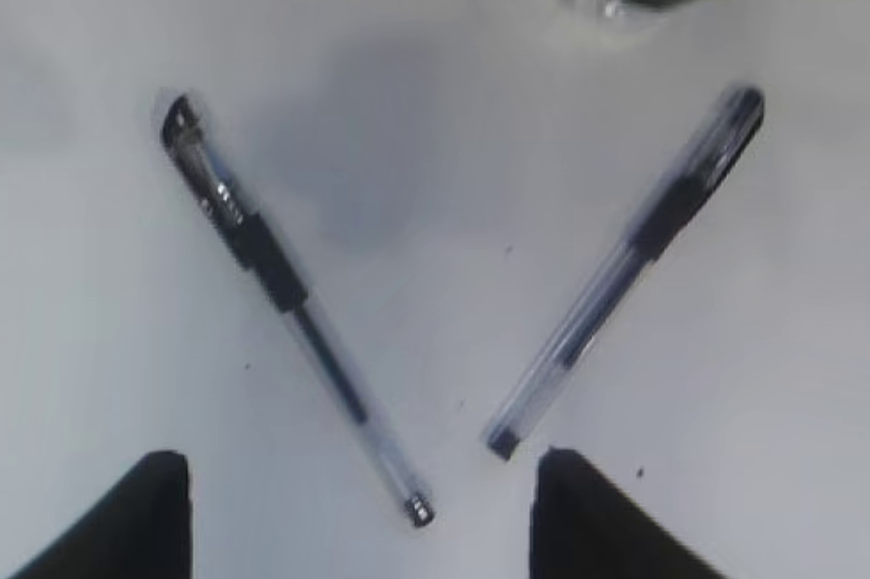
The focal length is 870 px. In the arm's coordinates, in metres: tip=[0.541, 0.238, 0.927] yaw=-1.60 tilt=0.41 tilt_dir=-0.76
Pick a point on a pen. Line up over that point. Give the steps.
Pen: at (714, 149)
Where the gripper would land: (218, 357)
Offset right in the picture: about 0.168 m
Offset up in the picture: about 0.067 m
Picture right, in the arm's axes = (cos(yaw), sin(yaw)) = (cos(-1.60), sin(-1.60)) = (-0.029, -1.000)
Picture up, in the arm's axes = (-sin(yaw), cos(yaw)) = (1.000, -0.029)
Move = offset right * picture right + offset up * picture up = 0.168 * (-0.029, -1.000) + 0.067 * (1.000, -0.029) = (0.062, -0.170) m
Goal = tip + move = (0.541, 0.238) + (0.062, -0.170) = (0.603, 0.068) m
Length of the move = sqrt(0.062^2 + (-0.170)^2) = 0.181 m
Already lined up (within 0.02 m)? 0.181 >= 0.02, so no
